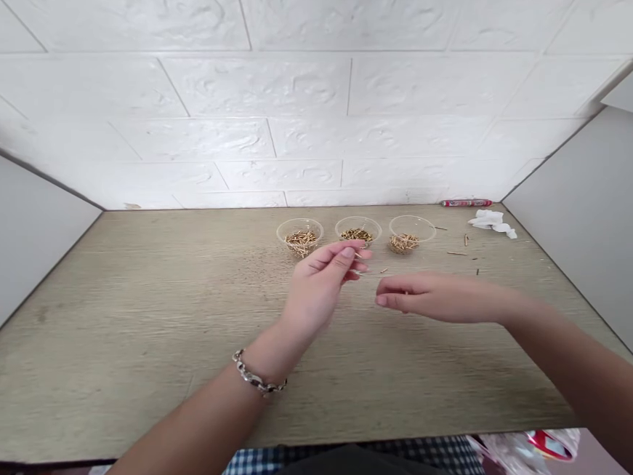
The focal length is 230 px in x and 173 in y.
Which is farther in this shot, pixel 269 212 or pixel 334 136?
pixel 269 212

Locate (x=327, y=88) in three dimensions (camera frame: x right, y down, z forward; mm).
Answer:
(13, -228, 261)

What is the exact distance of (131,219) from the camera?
45.6 centimetres

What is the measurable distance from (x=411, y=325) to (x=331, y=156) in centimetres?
33.1

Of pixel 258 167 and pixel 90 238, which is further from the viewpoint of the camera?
pixel 90 238

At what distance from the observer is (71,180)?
0.405m

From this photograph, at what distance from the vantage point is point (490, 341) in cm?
27.5

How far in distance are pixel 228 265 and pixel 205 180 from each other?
194 mm

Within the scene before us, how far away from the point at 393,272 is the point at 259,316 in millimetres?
203

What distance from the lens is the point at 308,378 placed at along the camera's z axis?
0.256 meters

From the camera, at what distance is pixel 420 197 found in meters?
0.446

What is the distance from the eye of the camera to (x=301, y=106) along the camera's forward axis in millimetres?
277

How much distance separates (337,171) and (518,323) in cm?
33.5

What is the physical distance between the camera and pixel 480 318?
7.12 inches

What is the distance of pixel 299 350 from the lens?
0.208m

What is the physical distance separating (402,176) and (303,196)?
18.4 centimetres

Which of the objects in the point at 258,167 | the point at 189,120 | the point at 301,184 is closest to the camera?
the point at 189,120

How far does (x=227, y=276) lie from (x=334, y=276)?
0.202 meters

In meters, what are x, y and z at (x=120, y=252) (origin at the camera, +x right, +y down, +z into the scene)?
(-0.317, 0.032, 0.391)

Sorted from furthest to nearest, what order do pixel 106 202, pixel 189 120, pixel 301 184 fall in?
pixel 106 202 → pixel 301 184 → pixel 189 120

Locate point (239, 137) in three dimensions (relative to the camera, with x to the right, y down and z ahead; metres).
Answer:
(-0.106, -0.183, 0.319)

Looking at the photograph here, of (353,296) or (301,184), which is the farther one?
(301,184)

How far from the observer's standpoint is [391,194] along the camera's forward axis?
0.441 meters
